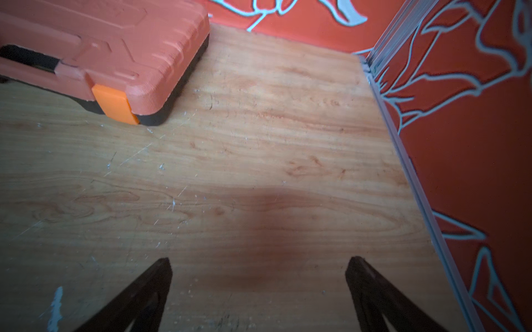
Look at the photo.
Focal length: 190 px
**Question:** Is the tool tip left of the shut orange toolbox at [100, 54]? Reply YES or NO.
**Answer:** NO

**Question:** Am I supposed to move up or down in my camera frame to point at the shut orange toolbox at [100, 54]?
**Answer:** up

